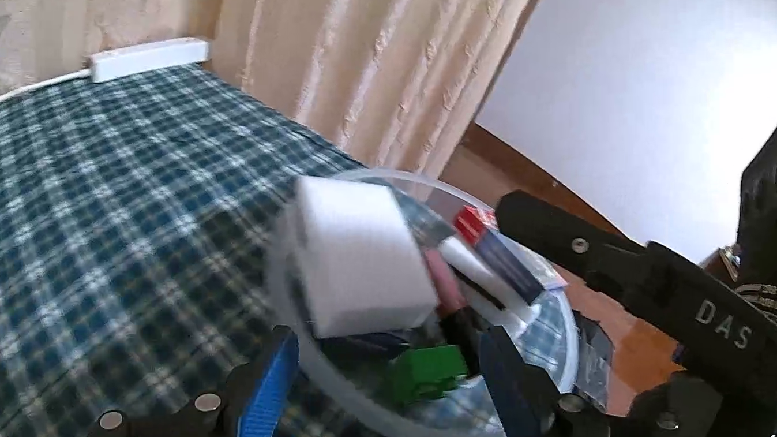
Operator: Which side of the green block located at [422, 373], left or right from the camera's view, can a gripper come in from sideways with no risk of bumping the white power strip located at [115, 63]? Format: JSON
Robot: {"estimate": "right"}
Operator: With one ping from a sonar on the camera, would it pick up the echo off the white power strip before the one off the white foam block located at [358, 256]? Format: JSON
Robot: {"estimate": "no"}
Operator: Would pushing the white power strip toward the green block located at [422, 373] send it rightward in this image? Format: JSON
Robot: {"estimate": "yes"}
Operator: Which word should not go in the gap of 'in real life, the white foam block located at [358, 256] is ___ than the green block located at [422, 373]', bigger or smaller? Format: JSON
Robot: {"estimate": "smaller"}
Operator: Is a small cleared corner of the counter enough for the green block located at [422, 373] if it's enough for the white foam block located at [358, 256]? Format: JSON
Robot: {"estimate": "yes"}
